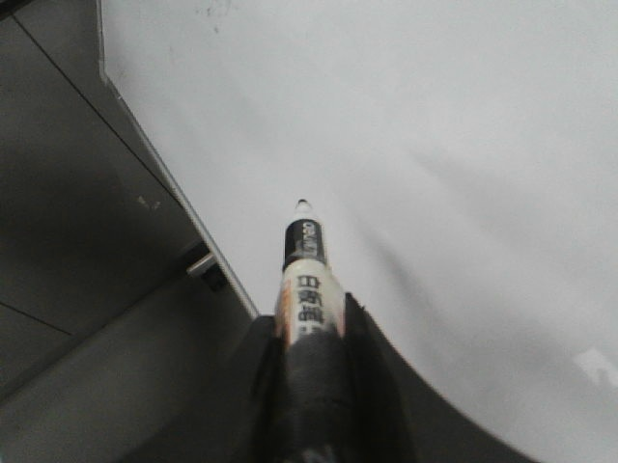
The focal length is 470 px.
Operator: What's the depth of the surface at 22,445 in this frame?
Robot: 122.2 cm
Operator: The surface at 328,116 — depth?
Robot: 31.4 cm
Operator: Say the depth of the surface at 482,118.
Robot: 22.4 cm
